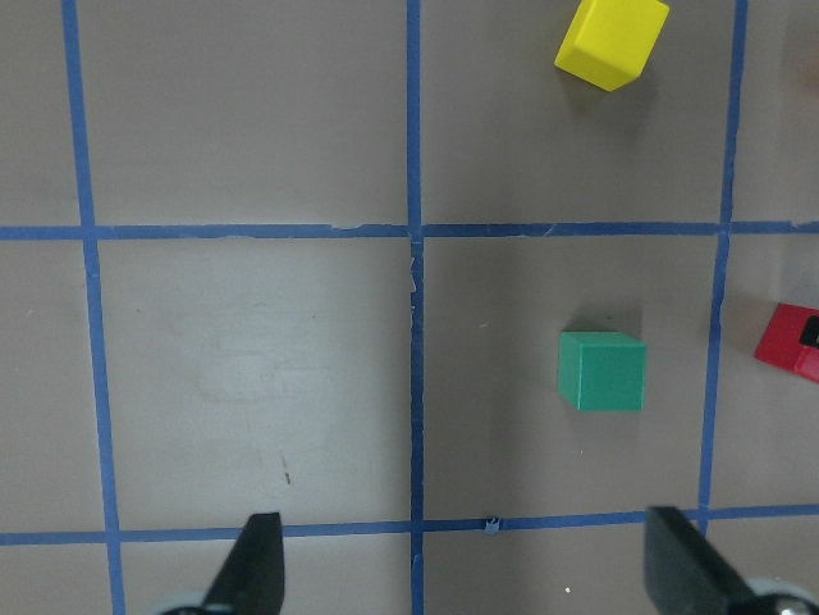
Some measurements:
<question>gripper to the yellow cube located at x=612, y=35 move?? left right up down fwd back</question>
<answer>4.6 inches to the right, then 8.3 inches up, then 10.0 inches forward.</answer>
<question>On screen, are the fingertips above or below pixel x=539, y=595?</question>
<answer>Above.</answer>
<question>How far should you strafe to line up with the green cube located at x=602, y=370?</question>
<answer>4.7 inches to the right.</answer>
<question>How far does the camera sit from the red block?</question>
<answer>~17.6 inches.</answer>
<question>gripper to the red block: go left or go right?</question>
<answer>Right.</answer>
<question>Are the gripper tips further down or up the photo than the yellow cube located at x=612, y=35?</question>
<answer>Down.</answer>
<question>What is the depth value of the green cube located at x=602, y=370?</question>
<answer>~16.6 inches.</answer>
